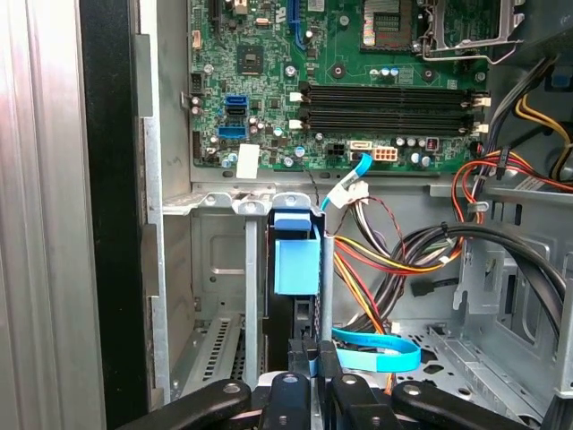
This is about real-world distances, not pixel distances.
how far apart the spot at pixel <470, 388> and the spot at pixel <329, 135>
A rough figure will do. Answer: Best guess: 214 millimetres.
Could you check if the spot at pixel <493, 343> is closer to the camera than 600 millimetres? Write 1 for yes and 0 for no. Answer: 1
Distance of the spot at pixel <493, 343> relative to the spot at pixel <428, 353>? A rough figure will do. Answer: approx 51 millimetres
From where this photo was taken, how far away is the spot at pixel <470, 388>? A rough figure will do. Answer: It's 245 millimetres away.
